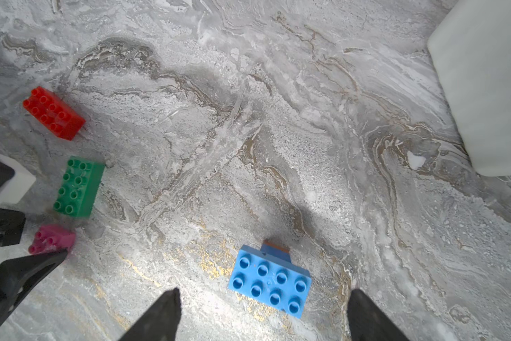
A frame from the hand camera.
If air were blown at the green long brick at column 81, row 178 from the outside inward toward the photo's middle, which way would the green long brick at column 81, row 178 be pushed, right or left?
Right
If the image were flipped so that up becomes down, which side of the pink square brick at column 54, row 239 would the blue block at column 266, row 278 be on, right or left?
Right
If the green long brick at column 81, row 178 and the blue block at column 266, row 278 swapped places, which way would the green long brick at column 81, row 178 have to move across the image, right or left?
Right
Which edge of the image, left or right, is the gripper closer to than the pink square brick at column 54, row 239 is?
Right
